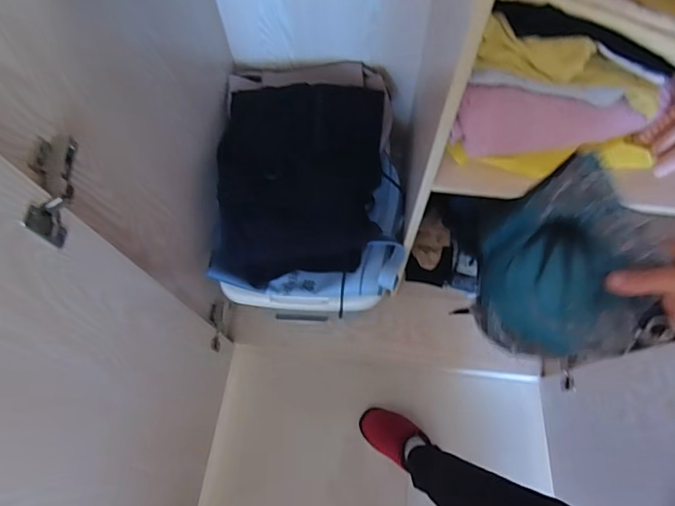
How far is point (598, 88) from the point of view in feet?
1.855

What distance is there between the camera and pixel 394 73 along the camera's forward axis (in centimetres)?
93.7

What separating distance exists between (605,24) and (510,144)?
16.9cm

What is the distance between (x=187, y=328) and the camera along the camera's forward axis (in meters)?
0.829

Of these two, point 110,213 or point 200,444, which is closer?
point 110,213

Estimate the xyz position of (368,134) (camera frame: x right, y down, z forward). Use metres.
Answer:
(0.057, -0.217, 0.857)

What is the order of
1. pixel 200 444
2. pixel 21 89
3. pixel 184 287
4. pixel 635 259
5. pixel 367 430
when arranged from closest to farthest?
pixel 635 259 → pixel 21 89 → pixel 184 287 → pixel 200 444 → pixel 367 430

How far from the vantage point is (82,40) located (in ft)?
1.665

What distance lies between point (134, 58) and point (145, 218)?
21.2 cm

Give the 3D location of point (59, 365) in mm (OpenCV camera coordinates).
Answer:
(-294, 120, 502)

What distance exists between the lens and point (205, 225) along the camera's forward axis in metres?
0.901

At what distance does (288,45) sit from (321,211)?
342 millimetres

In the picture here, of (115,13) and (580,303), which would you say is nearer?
(580,303)

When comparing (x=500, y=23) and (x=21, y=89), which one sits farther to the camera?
(x=500, y=23)

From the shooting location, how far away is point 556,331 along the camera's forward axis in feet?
1.237

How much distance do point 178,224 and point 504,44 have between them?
56.2cm

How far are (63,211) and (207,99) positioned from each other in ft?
1.519

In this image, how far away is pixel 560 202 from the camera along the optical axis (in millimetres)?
392

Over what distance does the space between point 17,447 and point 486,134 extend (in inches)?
24.86

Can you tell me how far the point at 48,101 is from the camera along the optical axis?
465 mm

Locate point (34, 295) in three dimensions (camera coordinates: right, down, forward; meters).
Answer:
(-0.285, 0.040, 0.446)

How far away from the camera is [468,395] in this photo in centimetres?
112.3

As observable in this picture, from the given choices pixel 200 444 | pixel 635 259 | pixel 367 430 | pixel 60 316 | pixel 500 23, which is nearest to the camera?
pixel 635 259
